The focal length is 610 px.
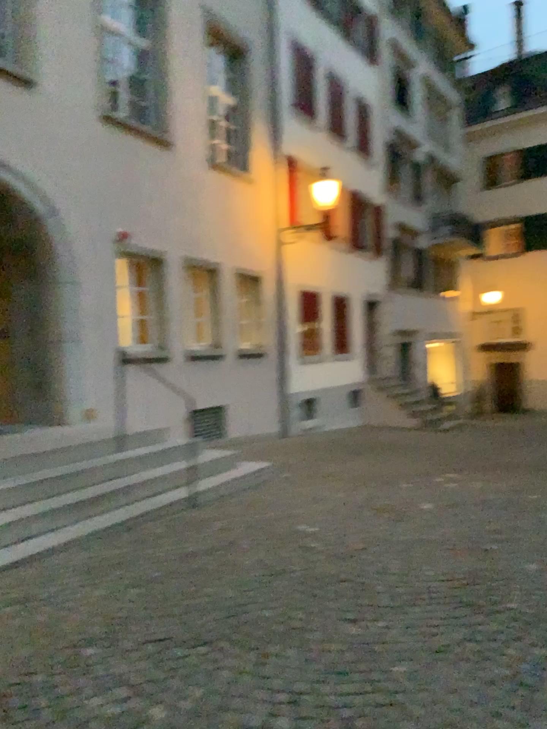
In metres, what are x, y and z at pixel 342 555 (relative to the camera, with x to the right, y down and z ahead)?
(0.50, 1.44, 4.40)

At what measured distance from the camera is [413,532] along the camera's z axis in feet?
16.2

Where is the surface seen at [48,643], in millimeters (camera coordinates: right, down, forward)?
(-1077, 1382, 2932)

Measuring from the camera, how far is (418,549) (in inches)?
178

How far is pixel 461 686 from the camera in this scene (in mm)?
2668

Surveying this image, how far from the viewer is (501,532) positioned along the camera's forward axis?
4.91 meters

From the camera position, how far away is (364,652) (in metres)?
2.96

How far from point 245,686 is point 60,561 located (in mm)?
1939

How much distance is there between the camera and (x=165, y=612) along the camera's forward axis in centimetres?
334

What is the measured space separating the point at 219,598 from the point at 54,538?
1.52 m

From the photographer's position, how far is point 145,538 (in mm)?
4594

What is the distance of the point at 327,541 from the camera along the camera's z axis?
4.72 metres

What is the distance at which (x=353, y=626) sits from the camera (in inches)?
127

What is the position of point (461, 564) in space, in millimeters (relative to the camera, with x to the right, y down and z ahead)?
(1313, 1439, 4227)
